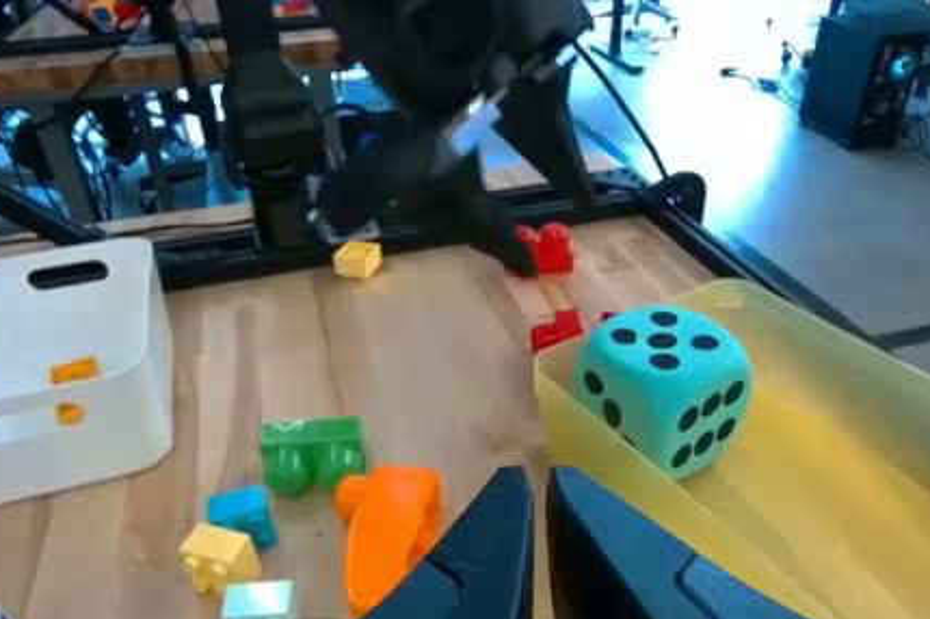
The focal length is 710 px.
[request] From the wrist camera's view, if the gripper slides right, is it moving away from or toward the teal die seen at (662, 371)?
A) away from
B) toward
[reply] B
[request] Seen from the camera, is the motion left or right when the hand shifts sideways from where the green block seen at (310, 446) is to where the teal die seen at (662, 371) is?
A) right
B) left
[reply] A
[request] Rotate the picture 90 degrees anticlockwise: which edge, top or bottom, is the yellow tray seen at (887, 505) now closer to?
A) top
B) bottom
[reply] A
